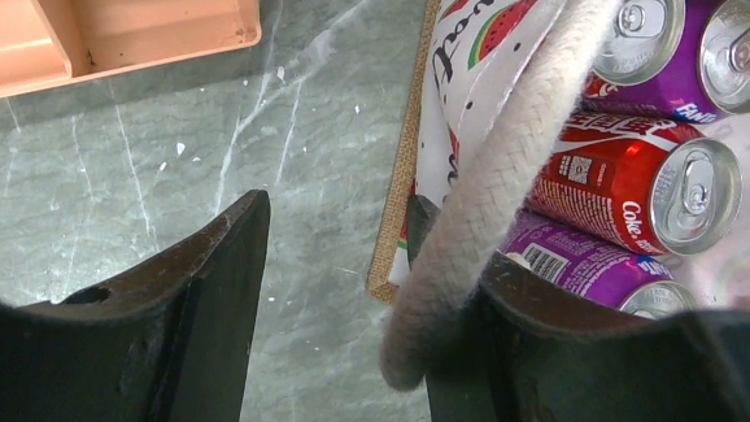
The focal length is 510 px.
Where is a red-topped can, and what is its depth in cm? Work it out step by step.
Position in the image: (641, 182)
Endpoints: (616, 242), (667, 119)
Size in pixels = sqrt((667 - 616)^2 + (242 - 119)^2) = 133 px
Physical size: about 6.2 cm
Distance from the camera = focal length * physical size / size in pixels = 510 * 6.2 / 133 = 23.8 cm
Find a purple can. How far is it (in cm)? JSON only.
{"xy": [620, 279], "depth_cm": 23.1}
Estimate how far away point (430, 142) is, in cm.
26.6
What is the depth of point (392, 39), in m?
0.30
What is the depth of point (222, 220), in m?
0.12
